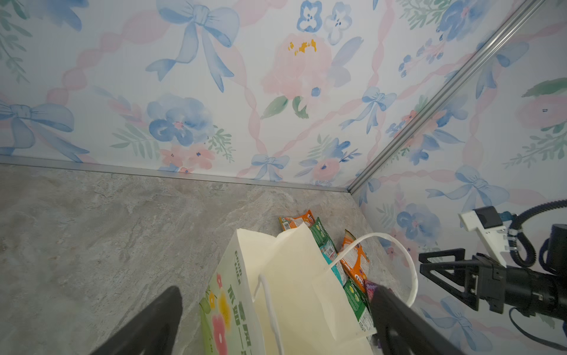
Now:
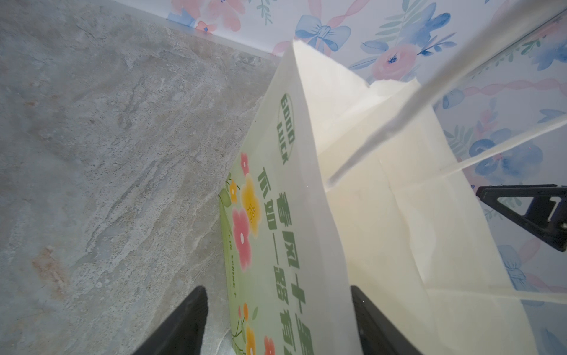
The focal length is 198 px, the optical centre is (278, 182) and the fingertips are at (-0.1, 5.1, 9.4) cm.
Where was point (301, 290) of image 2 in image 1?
out of view
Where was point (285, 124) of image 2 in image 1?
[237, 264]
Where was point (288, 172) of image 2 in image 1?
[241, 290]
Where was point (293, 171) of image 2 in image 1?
[242, 291]
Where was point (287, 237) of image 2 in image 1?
[244, 328]
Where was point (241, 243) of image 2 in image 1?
[220, 342]
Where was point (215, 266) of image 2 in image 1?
out of view
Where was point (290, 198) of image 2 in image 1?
[243, 305]
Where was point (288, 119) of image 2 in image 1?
[238, 263]
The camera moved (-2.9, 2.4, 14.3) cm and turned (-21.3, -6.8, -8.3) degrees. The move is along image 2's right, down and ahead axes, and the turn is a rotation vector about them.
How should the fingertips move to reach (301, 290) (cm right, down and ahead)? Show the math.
Match in image 1: out of view, so can't triangulate
Depth ≈ 10.2 cm
Right of the camera ≈ 1.2 cm
Down from the camera ≈ 5.2 cm
Offset = (right, down, depth) - fingertips = (1.2, 5.2, 10.2) - (-0.1, 5.1, 9.4) = (1.3, 0.1, 0.8) cm
Between the fingers? maybe
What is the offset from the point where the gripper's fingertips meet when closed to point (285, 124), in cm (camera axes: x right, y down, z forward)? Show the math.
Match in image 1: (237, 264)
Lens distortion: small, but non-square pixels can throw off triangulation
Depth ≈ 10.7 cm
Right of the camera ≈ 0.3 cm
Down from the camera ≈ -2.9 cm
Offset = (right, down, depth) - fingertips = (0.3, -2.9, 10.7) - (-0.1, 5.1, 9.4) = (0.4, -8.0, 1.3) cm
Between the fingers? no
